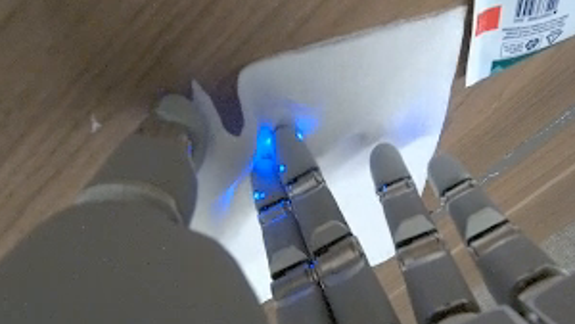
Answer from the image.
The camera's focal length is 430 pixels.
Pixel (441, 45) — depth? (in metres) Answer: Depth: 0.144 metres.
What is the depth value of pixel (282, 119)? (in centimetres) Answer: I'd estimate 13.8 centimetres.
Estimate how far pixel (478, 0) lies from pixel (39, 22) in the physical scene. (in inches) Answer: Estimated: 4.7 inches.
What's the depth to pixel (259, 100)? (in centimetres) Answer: Somewhere near 13.1 centimetres.
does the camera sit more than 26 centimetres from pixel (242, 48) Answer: no
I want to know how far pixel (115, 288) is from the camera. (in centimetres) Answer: About 5.6 centimetres.
